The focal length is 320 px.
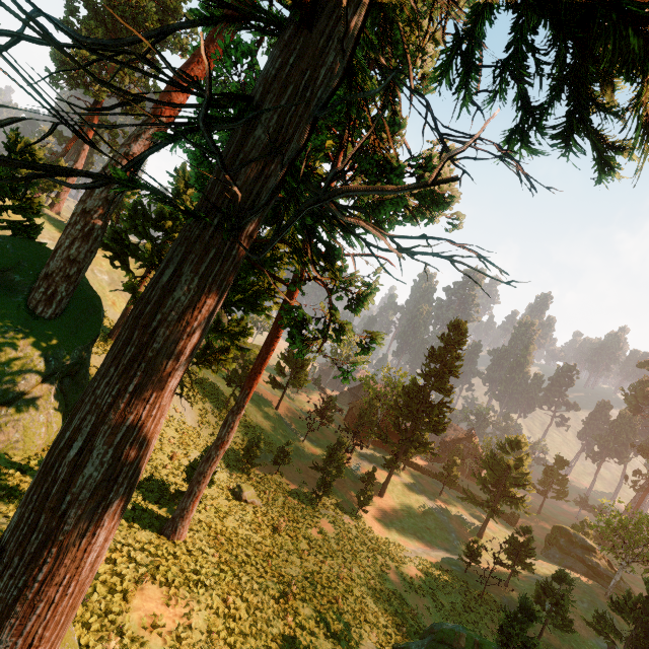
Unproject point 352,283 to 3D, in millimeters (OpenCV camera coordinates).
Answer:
(1145, -1686, 13320)

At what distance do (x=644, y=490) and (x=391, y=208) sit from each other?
298 feet

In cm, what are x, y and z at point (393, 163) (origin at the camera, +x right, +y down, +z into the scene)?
(220, -508, 1026)

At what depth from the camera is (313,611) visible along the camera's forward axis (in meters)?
15.1

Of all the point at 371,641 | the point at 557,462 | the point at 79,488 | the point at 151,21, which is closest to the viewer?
the point at 79,488

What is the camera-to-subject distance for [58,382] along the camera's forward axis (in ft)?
51.6

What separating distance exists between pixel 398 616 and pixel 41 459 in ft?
72.5

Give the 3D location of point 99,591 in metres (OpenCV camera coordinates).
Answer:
(-6.87, 8.17, 9.92)

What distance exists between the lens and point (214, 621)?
11.2 meters

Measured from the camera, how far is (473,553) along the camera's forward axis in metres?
31.4

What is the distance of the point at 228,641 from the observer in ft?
36.1

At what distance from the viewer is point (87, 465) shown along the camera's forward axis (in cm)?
555

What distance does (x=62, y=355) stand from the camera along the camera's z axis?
51.6 feet

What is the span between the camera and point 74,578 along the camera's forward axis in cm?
578

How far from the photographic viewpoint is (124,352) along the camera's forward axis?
580 centimetres

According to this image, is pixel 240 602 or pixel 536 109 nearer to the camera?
pixel 536 109

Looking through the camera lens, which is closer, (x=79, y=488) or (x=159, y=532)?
(x=79, y=488)

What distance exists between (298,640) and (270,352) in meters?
11.5

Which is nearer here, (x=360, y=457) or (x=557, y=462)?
(x=360, y=457)

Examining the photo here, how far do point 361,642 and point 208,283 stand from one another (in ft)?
60.7

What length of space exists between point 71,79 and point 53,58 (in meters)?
4.30

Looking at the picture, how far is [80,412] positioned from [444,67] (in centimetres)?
1128

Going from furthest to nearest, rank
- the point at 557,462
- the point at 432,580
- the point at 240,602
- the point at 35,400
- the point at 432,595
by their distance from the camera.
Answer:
the point at 557,462 → the point at 432,580 → the point at 432,595 → the point at 35,400 → the point at 240,602
